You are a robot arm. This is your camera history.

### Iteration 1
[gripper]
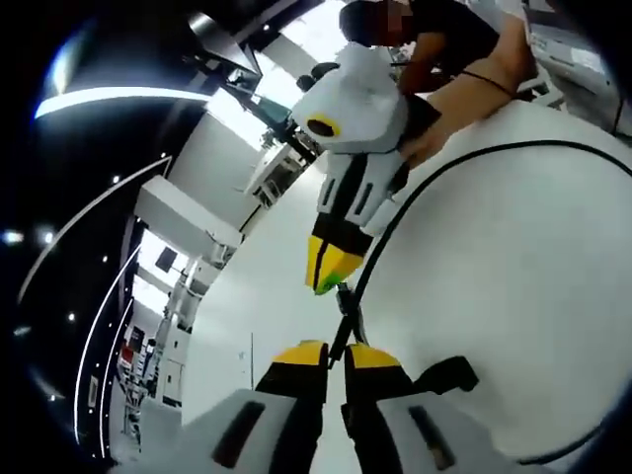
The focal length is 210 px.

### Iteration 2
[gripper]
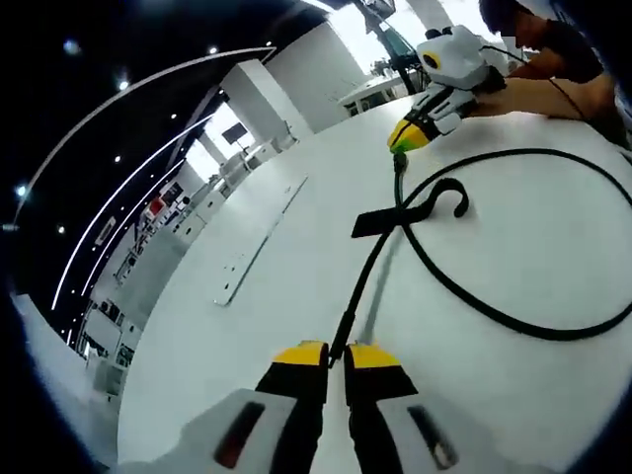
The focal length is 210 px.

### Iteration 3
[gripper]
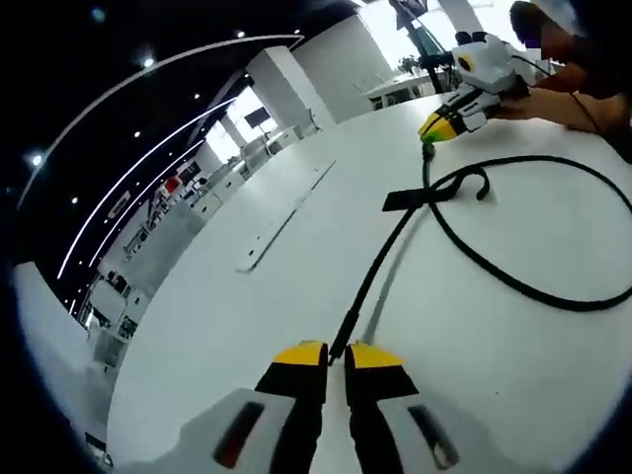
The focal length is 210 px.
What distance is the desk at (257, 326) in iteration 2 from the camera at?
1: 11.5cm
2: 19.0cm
2

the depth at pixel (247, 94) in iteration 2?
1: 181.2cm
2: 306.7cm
2

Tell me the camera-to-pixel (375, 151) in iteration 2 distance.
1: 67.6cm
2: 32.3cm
2

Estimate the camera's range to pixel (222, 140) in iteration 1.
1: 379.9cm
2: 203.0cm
1

